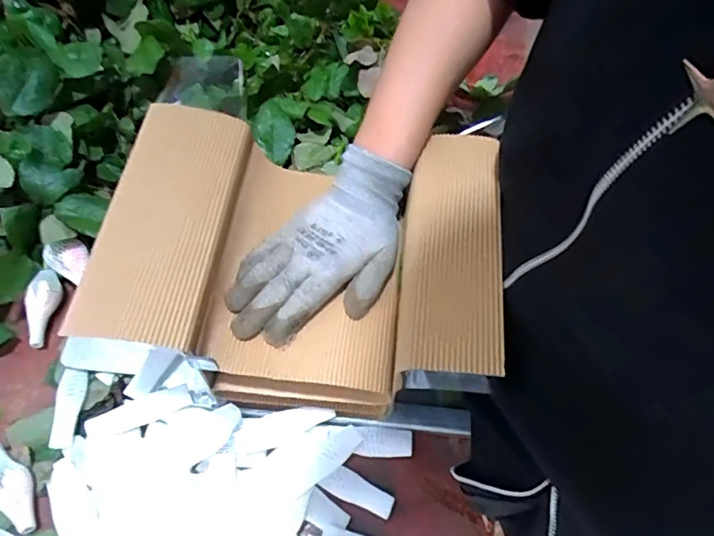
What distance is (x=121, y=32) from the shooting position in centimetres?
62.6

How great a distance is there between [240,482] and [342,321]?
0.170 meters

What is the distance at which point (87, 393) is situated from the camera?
46.5cm

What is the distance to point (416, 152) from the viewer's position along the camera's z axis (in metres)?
0.405

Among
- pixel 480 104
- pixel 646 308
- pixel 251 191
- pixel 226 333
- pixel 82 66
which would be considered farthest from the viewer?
pixel 480 104

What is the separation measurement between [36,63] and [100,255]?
1.089 ft

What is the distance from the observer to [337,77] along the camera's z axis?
0.535 metres

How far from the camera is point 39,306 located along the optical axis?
0.491 metres

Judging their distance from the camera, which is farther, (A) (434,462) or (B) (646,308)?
(A) (434,462)

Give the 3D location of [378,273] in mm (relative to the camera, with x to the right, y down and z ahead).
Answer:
(17, 4, 387)

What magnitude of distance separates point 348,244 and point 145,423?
24.9cm

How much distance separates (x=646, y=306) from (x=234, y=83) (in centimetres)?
59.3

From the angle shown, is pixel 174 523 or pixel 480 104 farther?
pixel 480 104

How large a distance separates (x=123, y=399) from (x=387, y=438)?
247 mm

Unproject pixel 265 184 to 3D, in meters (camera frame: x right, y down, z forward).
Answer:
(-0.089, -0.081, 0.467)

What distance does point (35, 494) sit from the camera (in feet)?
1.353

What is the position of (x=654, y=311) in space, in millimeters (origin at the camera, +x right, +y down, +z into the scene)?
(180, 26, 291)

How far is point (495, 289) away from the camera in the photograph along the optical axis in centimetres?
33.4

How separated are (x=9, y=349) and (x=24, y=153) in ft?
0.659

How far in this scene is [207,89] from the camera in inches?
24.45

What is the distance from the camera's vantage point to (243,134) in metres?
0.413

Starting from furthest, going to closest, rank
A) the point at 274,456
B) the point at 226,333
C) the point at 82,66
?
the point at 82,66 → the point at 274,456 → the point at 226,333
